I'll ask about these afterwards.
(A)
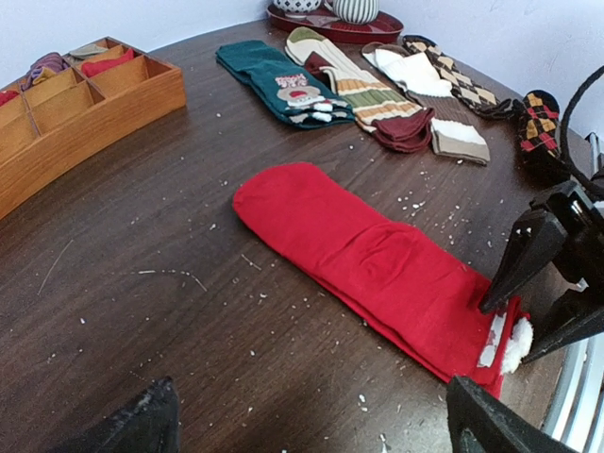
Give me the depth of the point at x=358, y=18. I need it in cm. It's about 58.0 cm away.
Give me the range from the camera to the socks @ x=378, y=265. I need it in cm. Around 21.3 cm.
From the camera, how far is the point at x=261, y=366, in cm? 17.7 cm from the camera.
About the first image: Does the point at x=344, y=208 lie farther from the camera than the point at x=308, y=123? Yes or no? No.
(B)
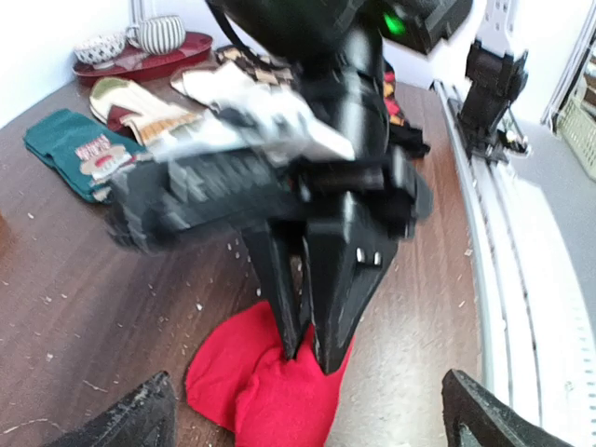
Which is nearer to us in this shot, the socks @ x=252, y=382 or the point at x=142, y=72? The socks @ x=252, y=382 is closest.
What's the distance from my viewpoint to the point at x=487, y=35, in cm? 30.2 cm, roughly.
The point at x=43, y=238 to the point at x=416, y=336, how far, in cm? Looks like 32.0 cm.
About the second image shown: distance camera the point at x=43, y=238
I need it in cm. About 21.4 cm.
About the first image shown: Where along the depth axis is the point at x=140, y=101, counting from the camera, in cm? I'd estimate 28.8 cm.
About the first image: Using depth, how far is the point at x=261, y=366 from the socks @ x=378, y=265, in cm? 10.1 cm or so.
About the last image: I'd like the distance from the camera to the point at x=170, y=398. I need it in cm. Approximately 9.0 cm.
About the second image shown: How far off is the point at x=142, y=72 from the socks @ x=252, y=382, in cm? ~50.4 cm
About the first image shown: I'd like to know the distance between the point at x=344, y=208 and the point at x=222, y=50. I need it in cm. Approximately 36.0 cm.
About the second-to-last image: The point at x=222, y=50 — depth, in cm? Depth: 42.5 cm.
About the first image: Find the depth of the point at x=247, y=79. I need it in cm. Around 37.2 cm.
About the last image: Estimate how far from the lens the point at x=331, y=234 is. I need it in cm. 12.5 cm, roughly.
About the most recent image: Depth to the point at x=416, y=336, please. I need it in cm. Somewhere near 19.7 cm.
